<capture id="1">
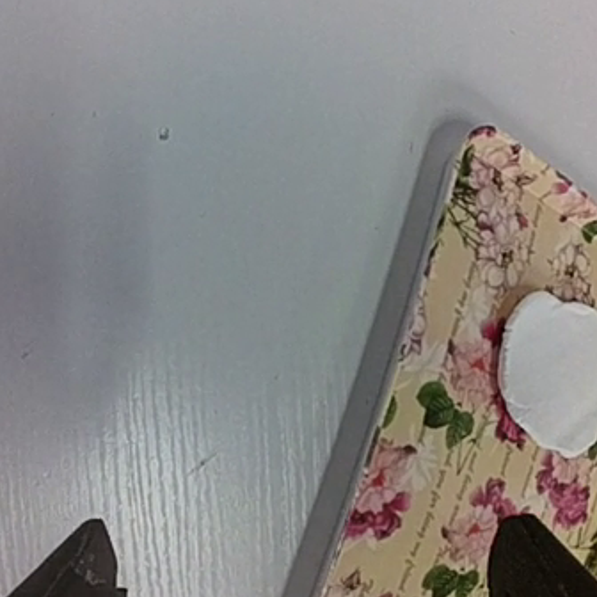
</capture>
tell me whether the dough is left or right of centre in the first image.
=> right
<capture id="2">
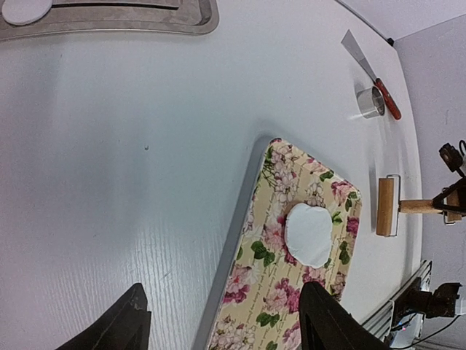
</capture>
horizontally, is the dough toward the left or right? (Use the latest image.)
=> right
